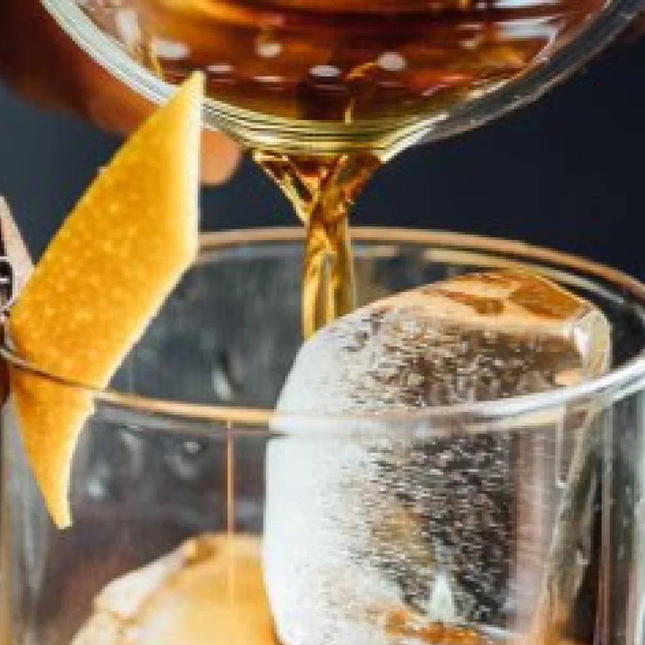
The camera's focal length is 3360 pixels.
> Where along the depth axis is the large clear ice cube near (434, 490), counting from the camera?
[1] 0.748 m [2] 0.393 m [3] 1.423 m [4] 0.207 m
[2] 0.393 m
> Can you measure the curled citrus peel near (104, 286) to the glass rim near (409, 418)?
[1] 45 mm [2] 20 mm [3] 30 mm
[1] 45 mm
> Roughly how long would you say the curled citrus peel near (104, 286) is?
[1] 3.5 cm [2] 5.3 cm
[2] 5.3 cm
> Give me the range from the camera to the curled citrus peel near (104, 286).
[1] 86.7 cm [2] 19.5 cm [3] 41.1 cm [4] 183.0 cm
[3] 41.1 cm
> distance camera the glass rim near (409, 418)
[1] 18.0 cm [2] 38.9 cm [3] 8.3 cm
[2] 38.9 cm
